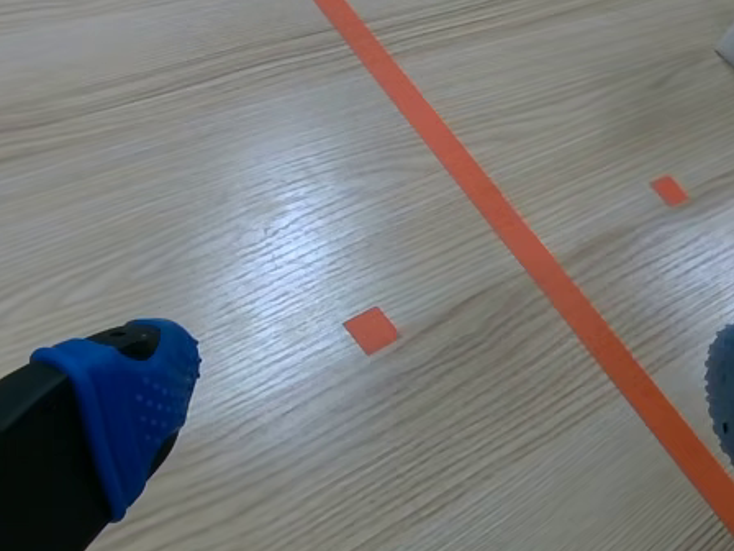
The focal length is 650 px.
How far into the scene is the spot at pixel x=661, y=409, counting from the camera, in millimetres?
300

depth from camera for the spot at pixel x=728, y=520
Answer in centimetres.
27.5

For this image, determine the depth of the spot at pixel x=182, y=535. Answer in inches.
9.5

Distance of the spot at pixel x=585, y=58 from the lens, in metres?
0.432

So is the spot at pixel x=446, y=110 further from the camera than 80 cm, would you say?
no

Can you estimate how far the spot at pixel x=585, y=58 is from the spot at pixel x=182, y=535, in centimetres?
37.7

